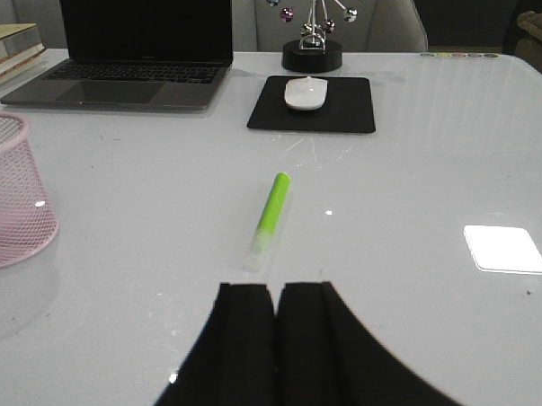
I want to know how far the green marker at pixel 270,217 is from the camera. (in inches)
=> 15.4 inches
Distance of point 541,237 from the lens (inches)?
=> 15.0 inches
Say the depth of point 295,321. (in inches)
=> 3.9 inches
Need depth of point 63,304 from the camera. (in inches)
=> 12.8 inches
Estimate the extra distance from the camera to point 233,95 compared with point 437,263. (in inches)
=> 12.2 inches
Which is closer to the camera if you compare point 359,7 and point 267,148?
=> Point 267,148
Can you measure the green marker at pixel 270,217 to point 437,263 (inches)?
=> 5.6 inches
